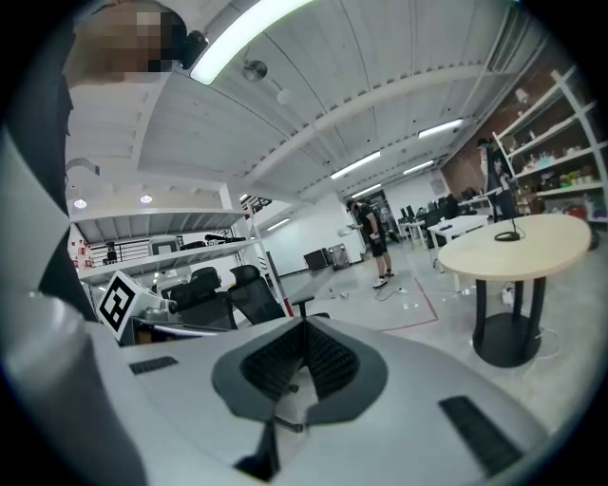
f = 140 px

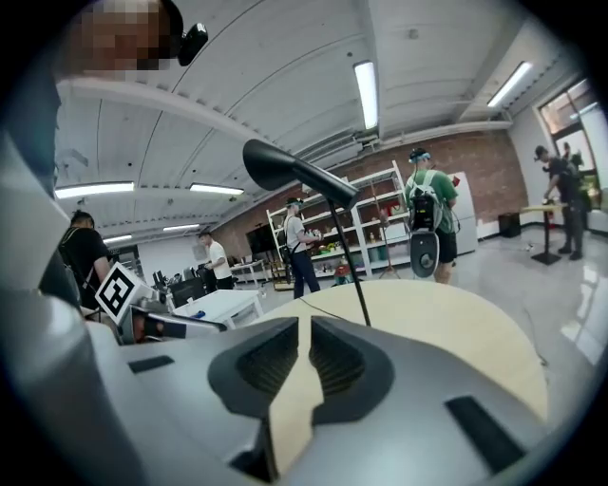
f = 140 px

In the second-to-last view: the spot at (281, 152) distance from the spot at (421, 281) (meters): 2.98
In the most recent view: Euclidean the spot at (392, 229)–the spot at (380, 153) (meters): 1.80
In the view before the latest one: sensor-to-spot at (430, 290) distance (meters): 1.49
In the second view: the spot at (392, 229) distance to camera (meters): 2.37
